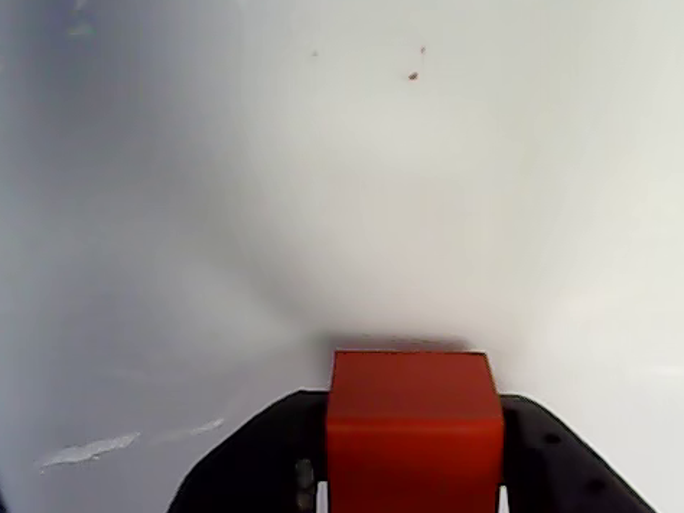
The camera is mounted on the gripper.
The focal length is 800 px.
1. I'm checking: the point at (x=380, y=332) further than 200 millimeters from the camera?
no
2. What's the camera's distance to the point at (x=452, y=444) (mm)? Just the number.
94
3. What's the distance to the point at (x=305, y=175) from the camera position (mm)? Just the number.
113
